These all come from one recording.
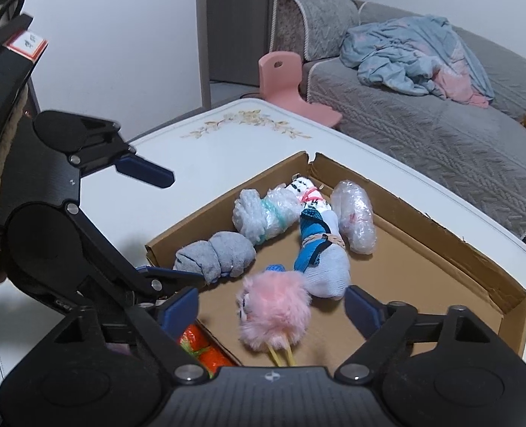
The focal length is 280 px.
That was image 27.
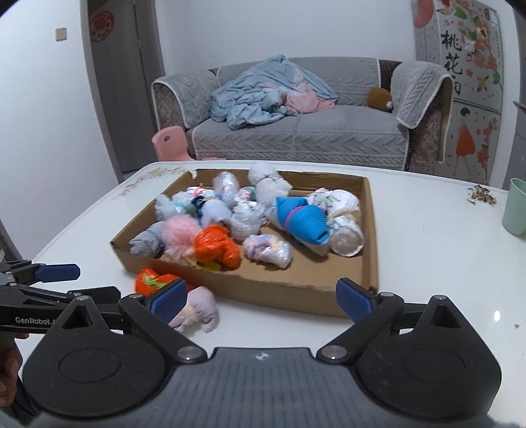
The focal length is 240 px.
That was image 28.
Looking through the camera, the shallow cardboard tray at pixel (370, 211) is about 0.27 m away.
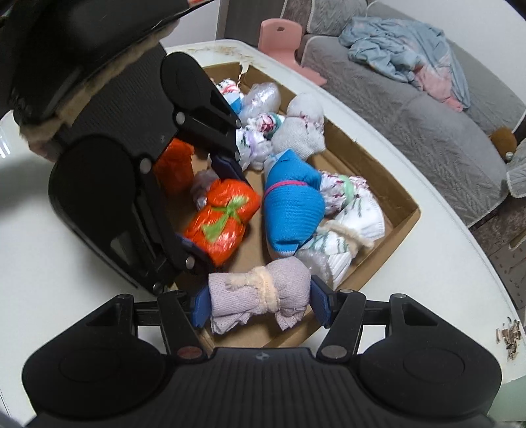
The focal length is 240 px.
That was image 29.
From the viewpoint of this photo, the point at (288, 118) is 0.24 m away.
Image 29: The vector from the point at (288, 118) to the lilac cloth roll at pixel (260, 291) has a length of 0.19 m.
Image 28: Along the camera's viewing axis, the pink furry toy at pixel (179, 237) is 0.28 m out.
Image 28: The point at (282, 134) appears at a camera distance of 1.15 m.
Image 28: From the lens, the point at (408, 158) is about 1.04 m away.
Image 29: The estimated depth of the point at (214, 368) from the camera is 0.05 m.
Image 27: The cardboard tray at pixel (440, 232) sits 0.25 m from the camera.
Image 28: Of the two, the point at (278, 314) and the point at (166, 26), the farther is the point at (166, 26).
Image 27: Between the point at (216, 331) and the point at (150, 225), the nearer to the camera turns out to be the point at (216, 331).
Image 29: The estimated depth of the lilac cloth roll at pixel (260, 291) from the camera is 0.12 m.
